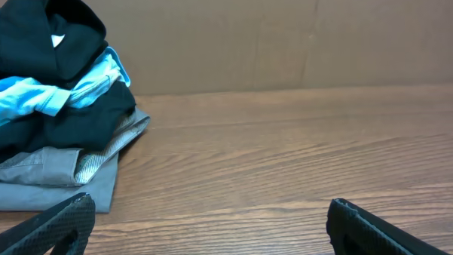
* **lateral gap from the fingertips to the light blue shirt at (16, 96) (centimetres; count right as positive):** -22.0
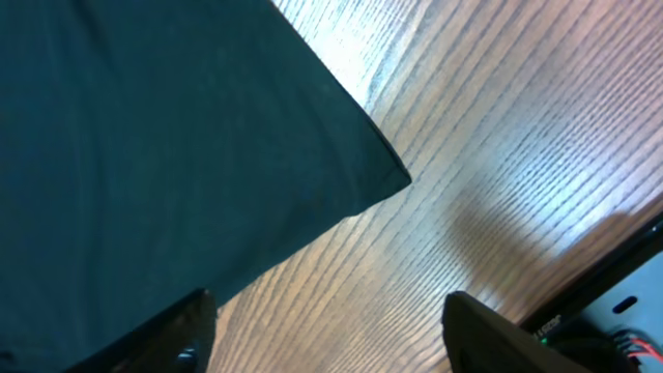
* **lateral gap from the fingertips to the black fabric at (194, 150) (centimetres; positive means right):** -10.7
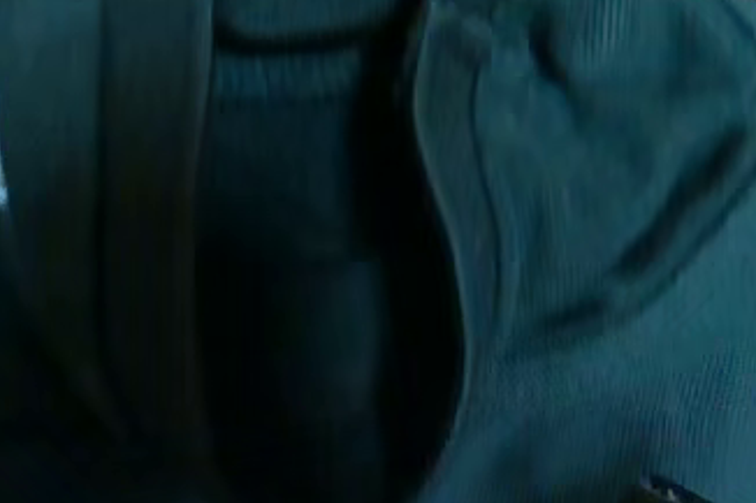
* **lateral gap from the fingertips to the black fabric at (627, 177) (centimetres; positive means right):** +5.2
